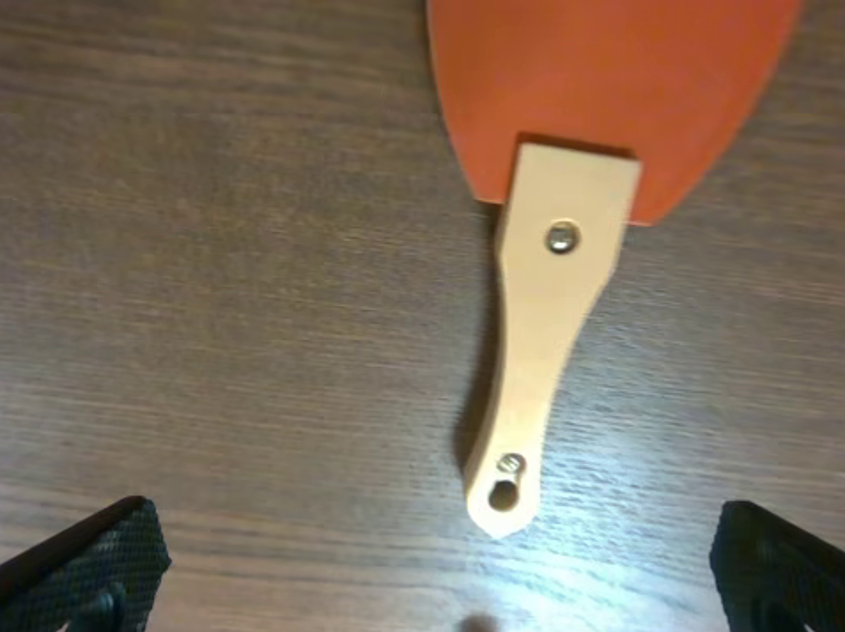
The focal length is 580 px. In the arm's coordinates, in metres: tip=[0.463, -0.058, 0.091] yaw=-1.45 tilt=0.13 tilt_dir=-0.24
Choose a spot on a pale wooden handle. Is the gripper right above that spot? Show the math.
Pale wooden handle: pixel (573, 184)
Where the gripper would land: (420, 331)
Error right in the image ≈ 0.042 m
Error up in the image ≈ 0.049 m
Image right, in the arm's axes = (cos(yaw), sin(yaw)) = (cos(-1.45), sin(-1.45)) = (0.121, -0.993)
Image up, in the arm's axes = (-sin(yaw), cos(yaw)) = (0.993, 0.121)
Move = error right × image right + error up × image up = 0.042 × (0.121, -0.993) + 0.049 × (0.993, 0.121) = (0.054, -0.036) m
Goal = tip + move = (0.463, -0.058) + (0.054, -0.036) = (0.517, -0.094) m
Distance to move = √(0.054² + (-0.036)²) = 0.065 m
Lined up (within 0.02 m)? 0.065 ≥ 0.02, so no
